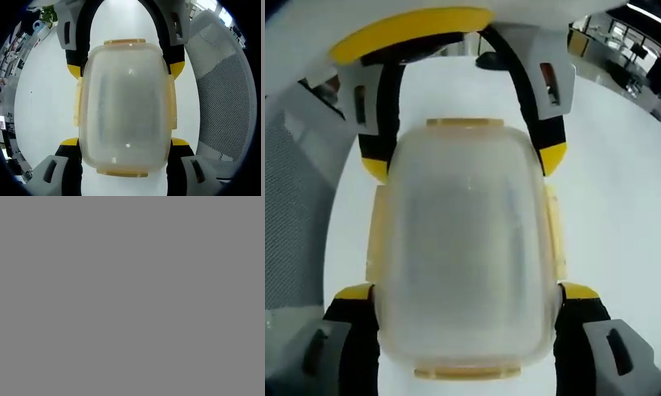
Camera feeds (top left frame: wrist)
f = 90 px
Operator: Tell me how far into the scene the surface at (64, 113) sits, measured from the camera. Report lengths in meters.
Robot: 0.166 m
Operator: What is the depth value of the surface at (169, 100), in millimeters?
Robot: 90 mm
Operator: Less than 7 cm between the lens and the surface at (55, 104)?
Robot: no
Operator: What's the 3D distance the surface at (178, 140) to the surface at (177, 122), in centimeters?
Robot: 7.4 cm
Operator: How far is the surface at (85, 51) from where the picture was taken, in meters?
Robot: 0.085 m
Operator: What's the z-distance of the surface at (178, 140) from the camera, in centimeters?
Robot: 8.5 cm
